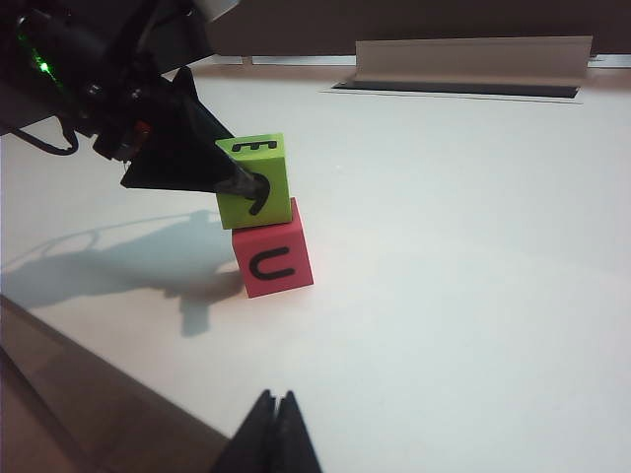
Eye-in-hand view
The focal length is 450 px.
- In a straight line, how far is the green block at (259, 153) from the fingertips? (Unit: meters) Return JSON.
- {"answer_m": 0.224}
